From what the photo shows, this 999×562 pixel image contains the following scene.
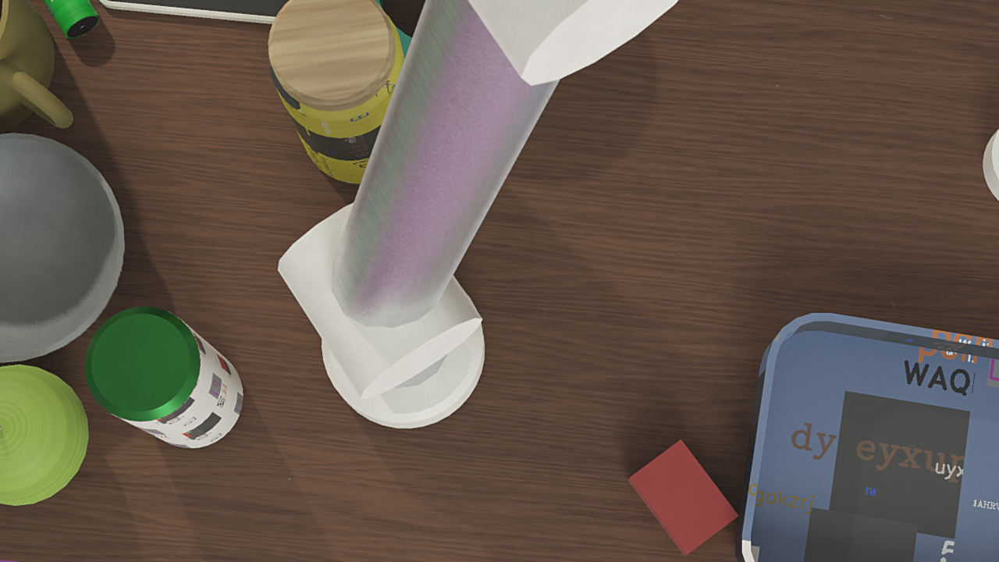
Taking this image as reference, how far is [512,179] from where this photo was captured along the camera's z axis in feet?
3.291

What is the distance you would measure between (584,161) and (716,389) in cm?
14.1

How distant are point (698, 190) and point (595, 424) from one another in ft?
0.448

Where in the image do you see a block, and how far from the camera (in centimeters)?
(683,497), 95.0 centimeters

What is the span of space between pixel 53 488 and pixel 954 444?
45.9 cm

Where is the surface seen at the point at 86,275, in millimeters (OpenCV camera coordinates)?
(-218, -3, 993)

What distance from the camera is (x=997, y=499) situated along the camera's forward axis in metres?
0.964

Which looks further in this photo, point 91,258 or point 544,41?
point 91,258

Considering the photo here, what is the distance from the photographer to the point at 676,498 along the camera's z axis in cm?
95.0

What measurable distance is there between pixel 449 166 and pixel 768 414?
1.307 feet

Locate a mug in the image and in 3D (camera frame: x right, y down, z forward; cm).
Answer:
(24, 62), at (-24.6, -11.3, 97.1)

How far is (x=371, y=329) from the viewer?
2.591 feet

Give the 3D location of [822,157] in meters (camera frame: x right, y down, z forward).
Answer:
(0.172, -0.066, 1.002)

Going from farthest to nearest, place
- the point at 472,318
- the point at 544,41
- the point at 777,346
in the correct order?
the point at 777,346, the point at 472,318, the point at 544,41

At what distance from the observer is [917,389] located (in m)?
0.975

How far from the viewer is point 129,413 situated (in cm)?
85.0

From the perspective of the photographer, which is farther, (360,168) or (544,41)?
(360,168)

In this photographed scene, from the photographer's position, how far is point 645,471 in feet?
3.125

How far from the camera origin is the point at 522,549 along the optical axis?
967 millimetres
